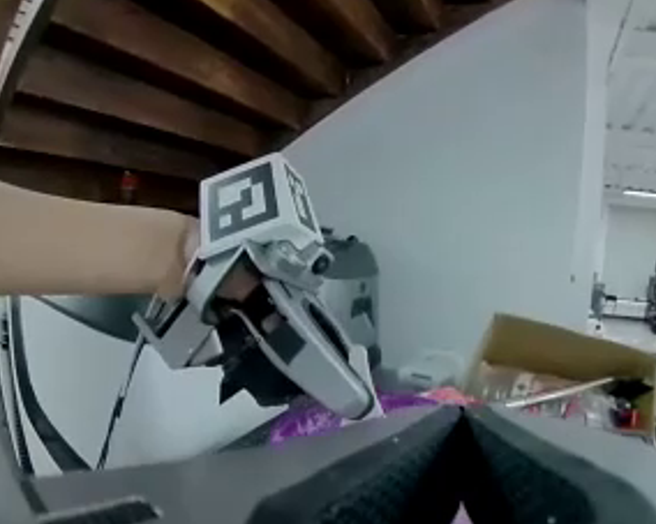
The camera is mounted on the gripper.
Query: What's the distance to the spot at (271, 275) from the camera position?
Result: 23 cm
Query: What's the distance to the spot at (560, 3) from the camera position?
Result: 109 cm
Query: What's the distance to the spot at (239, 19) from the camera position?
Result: 107 cm
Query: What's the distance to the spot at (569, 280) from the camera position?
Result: 122 cm
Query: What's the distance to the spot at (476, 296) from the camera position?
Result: 141 cm
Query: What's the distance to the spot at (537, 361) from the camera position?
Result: 90 cm
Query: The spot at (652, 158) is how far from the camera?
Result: 278 cm
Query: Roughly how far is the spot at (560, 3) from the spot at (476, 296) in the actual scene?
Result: 144 cm
